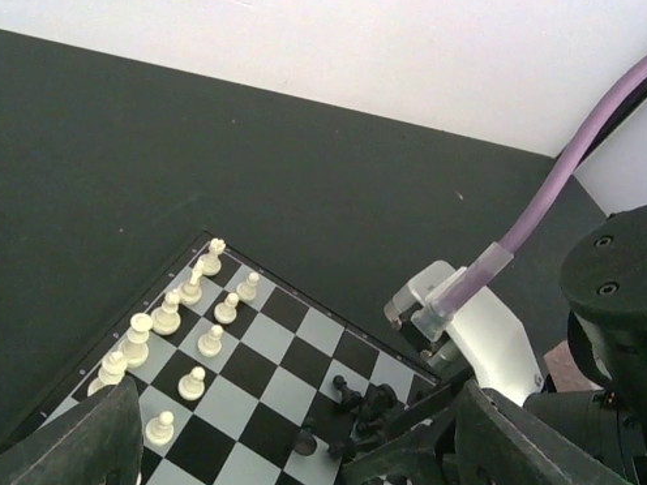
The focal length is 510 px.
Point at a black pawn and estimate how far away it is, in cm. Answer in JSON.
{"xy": [305, 442], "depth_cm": 31.0}
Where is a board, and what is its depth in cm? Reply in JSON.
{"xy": [227, 483], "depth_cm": 28.8}
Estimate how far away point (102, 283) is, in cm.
36.0
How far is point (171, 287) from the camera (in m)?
0.362
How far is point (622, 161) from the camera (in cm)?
83.4
